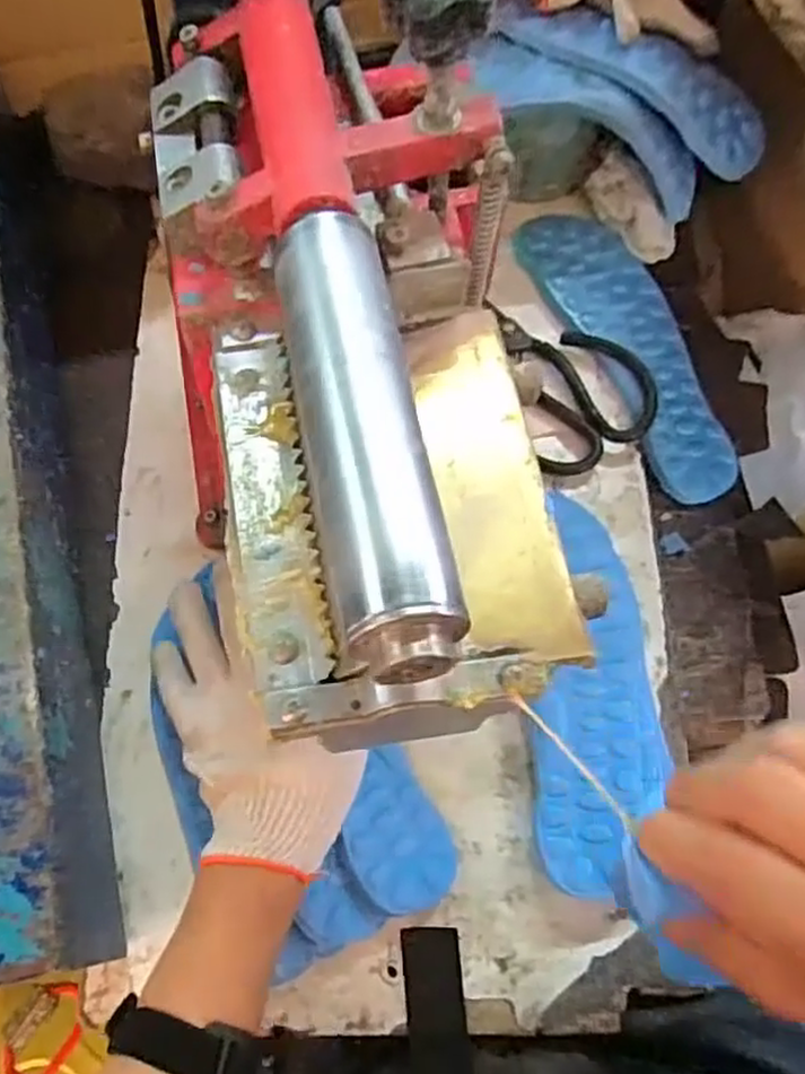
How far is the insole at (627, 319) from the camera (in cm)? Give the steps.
Endpoints: (546, 215), (725, 496)
True span: about 23.8 cm
Span in pixels = sqrt((725 - 546)^2 + (496 - 215)^2) = 333 px
Focal length: about 790 px
Depth = focal length * true span / span in pixels = 790 * 23.8 / 333 = 56.5 cm
